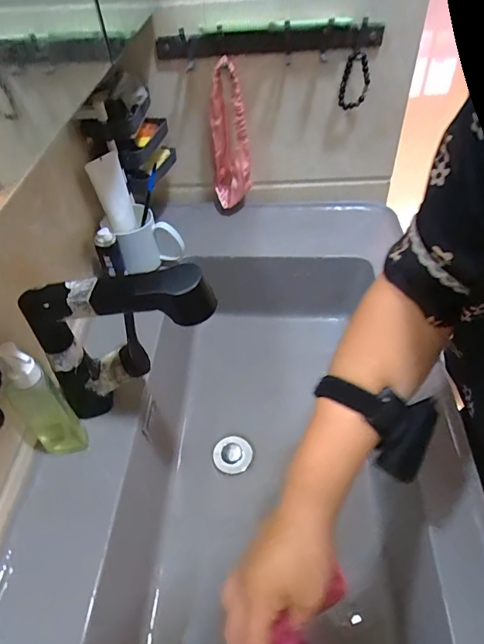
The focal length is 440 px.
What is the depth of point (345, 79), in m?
0.65
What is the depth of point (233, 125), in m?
0.70
